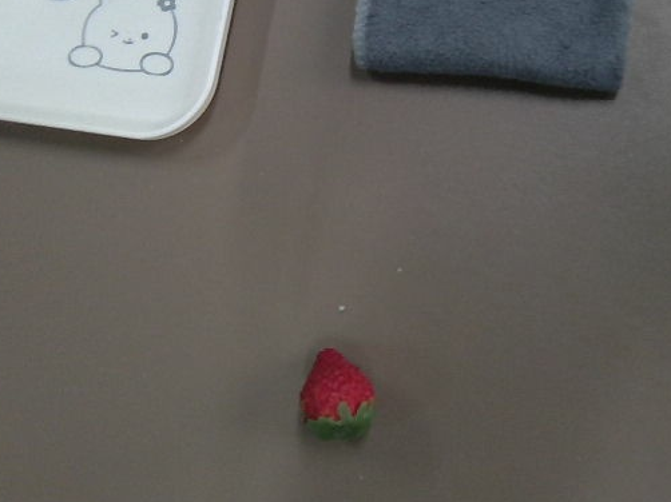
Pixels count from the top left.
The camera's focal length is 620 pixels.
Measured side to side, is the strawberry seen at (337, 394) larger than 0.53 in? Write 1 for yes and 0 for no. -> 1
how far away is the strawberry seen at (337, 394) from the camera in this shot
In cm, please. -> about 24.8 cm
